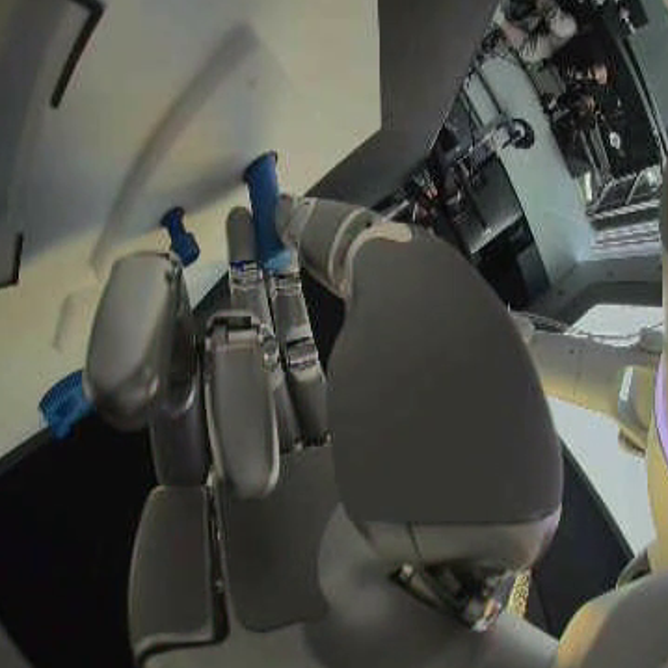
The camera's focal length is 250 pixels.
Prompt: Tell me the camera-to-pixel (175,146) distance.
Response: Approximately 7.0 centimeters

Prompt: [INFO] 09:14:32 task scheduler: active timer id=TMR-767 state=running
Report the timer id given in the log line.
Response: TMR-767

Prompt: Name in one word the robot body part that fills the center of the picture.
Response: Hand

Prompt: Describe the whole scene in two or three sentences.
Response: A grey robotic hand with jointed fingers reaches over a pale surface, with a blue piece at its fingertips. Other small blue parts, including one with a ridged edge at the left, rest nearby. The upper right shows a cluttered background with dark equipment, and pale robot parts appear along the right side.

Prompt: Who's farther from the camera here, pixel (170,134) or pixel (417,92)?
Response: Pixel (417,92)

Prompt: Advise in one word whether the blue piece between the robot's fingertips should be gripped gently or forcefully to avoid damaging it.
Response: Gently

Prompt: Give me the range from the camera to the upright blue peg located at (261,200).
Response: Approximately 11.9 centimeters

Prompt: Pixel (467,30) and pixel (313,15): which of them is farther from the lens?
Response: Pixel (467,30)

